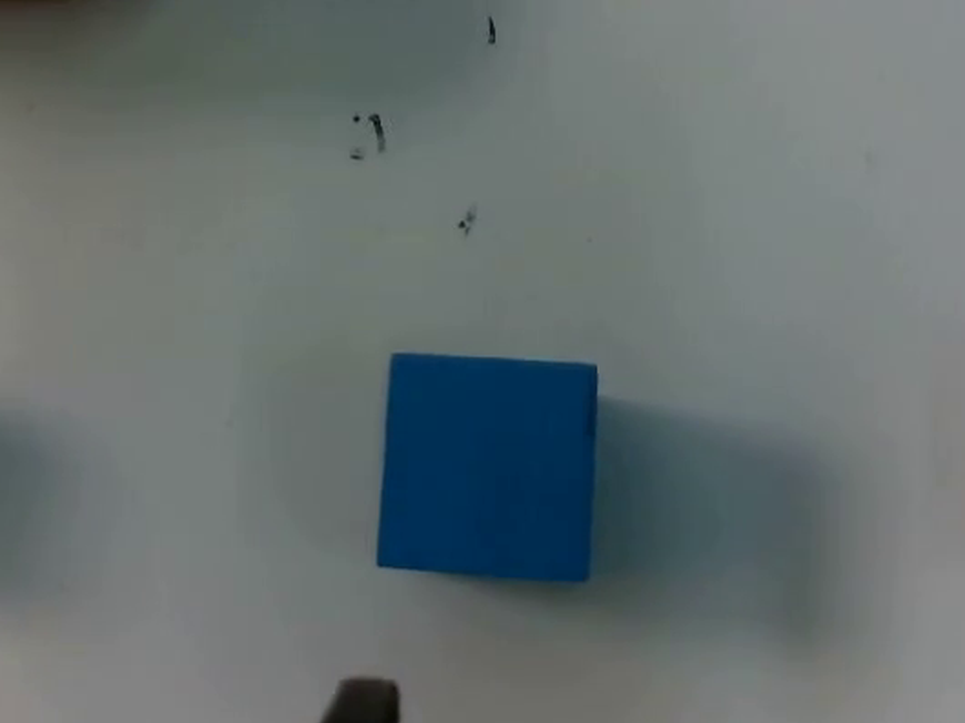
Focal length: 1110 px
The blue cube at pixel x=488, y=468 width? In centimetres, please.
The blue cube at pixel x=488, y=468 is approximately 4.9cm in width.
